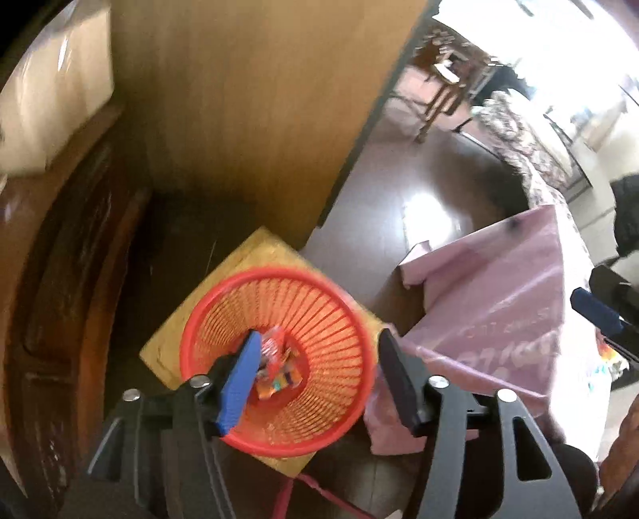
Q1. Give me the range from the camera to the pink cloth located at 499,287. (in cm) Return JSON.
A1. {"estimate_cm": 38.3}

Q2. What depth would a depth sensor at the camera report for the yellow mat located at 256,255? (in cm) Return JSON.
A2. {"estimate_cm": 47.3}

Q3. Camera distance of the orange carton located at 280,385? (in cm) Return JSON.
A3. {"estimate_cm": 36.2}

